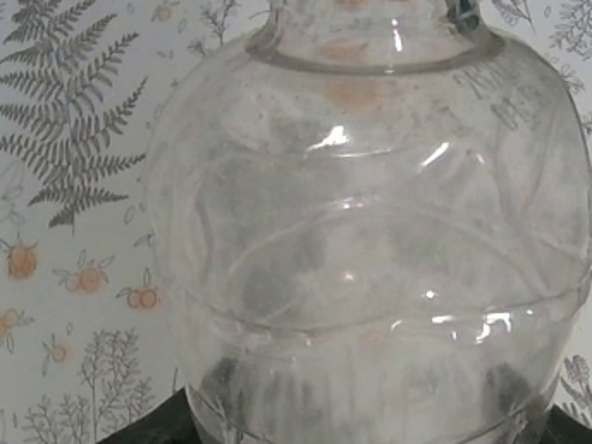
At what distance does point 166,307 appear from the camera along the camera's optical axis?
0.360 meters

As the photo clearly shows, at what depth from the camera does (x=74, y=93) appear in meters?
0.408

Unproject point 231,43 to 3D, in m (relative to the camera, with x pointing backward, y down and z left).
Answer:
(-0.385, -0.096, 0.034)

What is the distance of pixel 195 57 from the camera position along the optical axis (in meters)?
0.392

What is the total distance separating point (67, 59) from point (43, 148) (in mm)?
55

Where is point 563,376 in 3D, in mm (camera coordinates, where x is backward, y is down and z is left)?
(-297, 71, -124)

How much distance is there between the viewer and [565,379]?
0.972 feet

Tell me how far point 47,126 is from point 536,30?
0.275 m

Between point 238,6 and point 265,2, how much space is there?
0.051ft

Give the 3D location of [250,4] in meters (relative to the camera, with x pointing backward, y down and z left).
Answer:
(-0.392, -0.120, 0.024)

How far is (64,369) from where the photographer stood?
36.7cm

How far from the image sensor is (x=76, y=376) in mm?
364

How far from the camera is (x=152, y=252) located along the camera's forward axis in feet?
1.214

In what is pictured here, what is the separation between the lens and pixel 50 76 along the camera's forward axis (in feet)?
1.362

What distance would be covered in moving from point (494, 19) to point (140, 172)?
205mm

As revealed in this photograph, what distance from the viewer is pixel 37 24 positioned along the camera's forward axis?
1.401 feet
